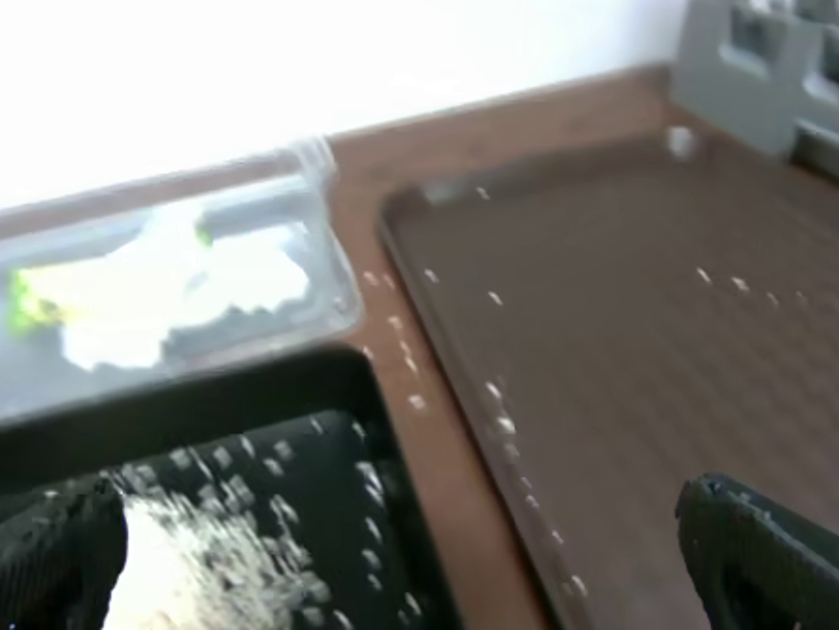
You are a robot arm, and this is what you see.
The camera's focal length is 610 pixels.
Q: Looking at this frame, how far are the fingertips from the brown tray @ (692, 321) in m? Leave out the unit.
A: 0.300
